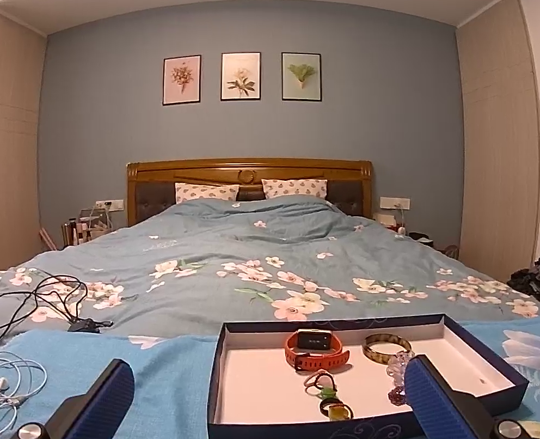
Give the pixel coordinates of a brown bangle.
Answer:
(386, 348)

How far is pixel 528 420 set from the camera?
202 millimetres

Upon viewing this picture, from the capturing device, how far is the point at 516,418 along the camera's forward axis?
0.209 meters

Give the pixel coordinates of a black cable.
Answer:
[20, 304]

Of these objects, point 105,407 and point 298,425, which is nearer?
point 105,407

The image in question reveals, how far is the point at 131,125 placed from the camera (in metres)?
2.394

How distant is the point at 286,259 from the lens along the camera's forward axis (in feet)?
3.600

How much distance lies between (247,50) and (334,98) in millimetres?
752

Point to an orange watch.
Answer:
(315, 350)

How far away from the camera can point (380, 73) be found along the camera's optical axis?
2.383 metres

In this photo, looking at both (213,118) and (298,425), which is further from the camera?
(213,118)

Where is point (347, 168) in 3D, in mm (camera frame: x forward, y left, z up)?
(2387, -560, 382)

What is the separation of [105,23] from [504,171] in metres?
3.328

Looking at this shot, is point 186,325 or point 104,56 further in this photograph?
point 104,56

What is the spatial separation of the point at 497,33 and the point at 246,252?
7.969 ft

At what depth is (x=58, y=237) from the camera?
8.123ft

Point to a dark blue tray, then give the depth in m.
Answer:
(319, 436), 0.208 m

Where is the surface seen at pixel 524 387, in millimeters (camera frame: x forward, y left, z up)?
(219, -245, -148)

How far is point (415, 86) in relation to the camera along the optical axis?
2.394 metres

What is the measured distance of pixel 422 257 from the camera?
122.3 centimetres

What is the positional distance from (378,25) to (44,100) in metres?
2.882
